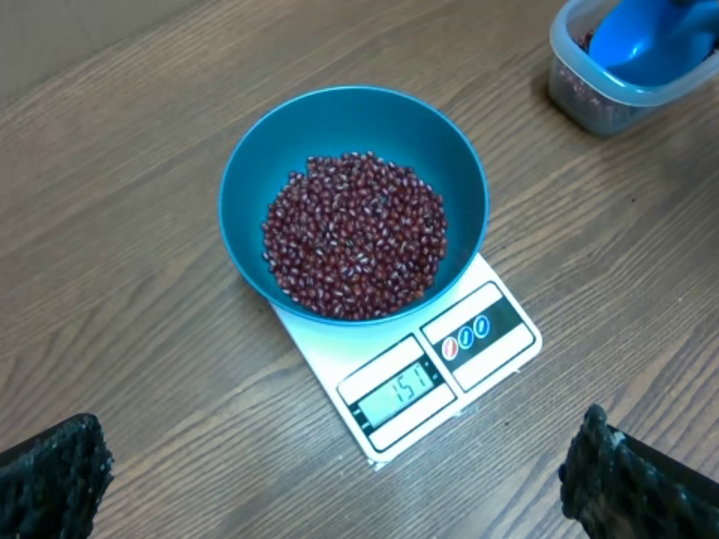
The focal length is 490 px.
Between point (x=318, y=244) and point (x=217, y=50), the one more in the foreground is point (x=318, y=244).
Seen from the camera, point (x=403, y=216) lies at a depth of 13.8 inches.
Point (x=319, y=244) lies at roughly 13.4 inches from the camera.
